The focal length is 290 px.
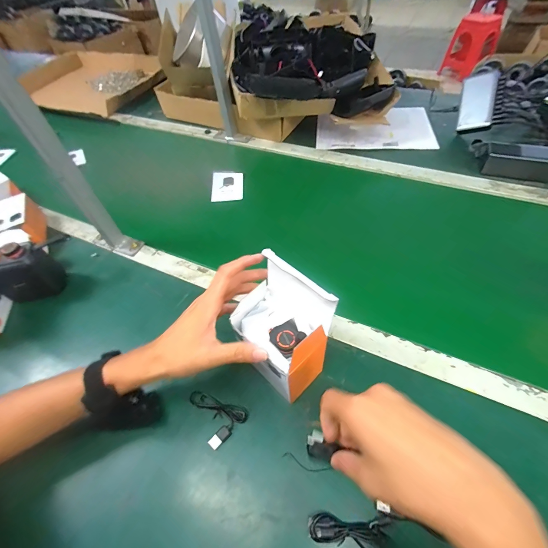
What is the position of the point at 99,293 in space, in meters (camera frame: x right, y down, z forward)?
(-0.308, 0.035, 0.519)

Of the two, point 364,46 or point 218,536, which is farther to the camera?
point 364,46

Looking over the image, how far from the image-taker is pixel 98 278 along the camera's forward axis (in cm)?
54.5

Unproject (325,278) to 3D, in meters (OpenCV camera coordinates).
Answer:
(0.108, 0.009, 0.616)

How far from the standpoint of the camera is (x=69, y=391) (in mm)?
316

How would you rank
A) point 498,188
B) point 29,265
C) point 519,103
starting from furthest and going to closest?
point 519,103, point 498,188, point 29,265

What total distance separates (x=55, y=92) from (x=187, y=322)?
1337 millimetres

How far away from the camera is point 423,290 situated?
0.56 m

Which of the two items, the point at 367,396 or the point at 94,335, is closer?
the point at 367,396

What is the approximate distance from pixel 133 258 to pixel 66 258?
0.13m

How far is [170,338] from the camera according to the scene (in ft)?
1.07

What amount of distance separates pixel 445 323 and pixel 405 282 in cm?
10.0

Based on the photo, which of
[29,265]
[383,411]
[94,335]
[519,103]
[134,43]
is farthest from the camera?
[134,43]

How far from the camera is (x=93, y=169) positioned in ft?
2.77

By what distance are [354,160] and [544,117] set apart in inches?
18.15

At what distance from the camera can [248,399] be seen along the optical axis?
1.279 ft

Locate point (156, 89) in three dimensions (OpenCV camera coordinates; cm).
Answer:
(-32.7, -51.7, 82.4)

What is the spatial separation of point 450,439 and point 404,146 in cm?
69.8

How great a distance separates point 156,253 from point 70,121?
65.1 cm

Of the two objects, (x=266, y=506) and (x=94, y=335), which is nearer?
(x=266, y=506)

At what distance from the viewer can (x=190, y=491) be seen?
0.34m

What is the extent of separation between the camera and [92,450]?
1.147 feet

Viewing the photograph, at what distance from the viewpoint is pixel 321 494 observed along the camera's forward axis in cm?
32.3
